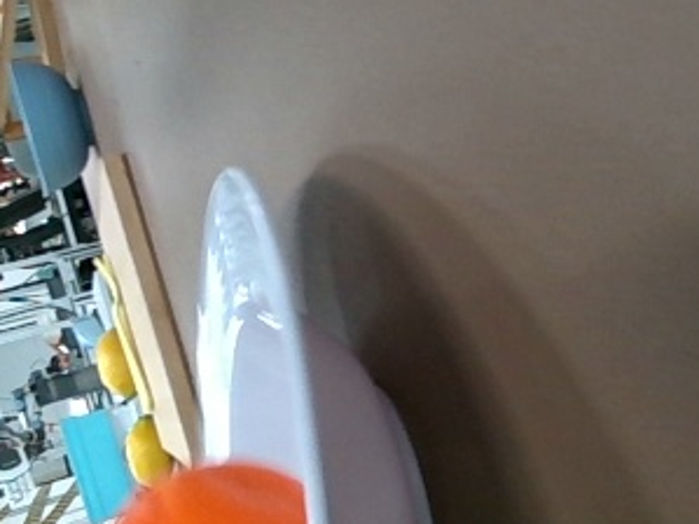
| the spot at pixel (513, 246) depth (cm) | 14.8 |
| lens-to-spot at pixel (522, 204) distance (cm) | 14.2 |
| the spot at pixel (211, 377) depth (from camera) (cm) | 30.3 |
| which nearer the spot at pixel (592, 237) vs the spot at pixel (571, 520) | spot at pixel (592, 237) |
